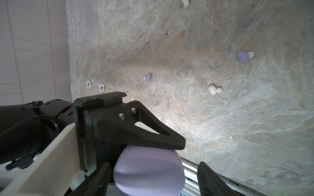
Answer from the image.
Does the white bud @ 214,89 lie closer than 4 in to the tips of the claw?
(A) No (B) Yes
(A) No
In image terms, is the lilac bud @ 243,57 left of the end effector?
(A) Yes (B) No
(B) No
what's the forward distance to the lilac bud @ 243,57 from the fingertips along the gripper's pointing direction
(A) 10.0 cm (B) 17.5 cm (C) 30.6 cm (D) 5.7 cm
(B) 17.5 cm
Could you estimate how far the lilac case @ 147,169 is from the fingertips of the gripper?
0.9 cm
